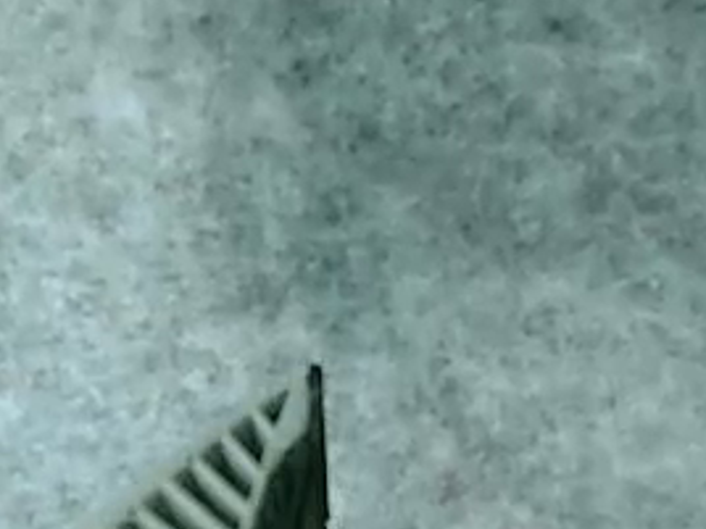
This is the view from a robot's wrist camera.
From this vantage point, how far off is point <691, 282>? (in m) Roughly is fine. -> 0.12 metres.
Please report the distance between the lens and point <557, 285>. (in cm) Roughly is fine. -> 13 centimetres.
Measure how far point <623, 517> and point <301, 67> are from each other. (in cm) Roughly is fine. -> 6 centimetres.
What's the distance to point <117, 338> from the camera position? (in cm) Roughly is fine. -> 13 centimetres.
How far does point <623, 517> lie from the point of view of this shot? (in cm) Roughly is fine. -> 14 centimetres.
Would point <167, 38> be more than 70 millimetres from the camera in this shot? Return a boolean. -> True
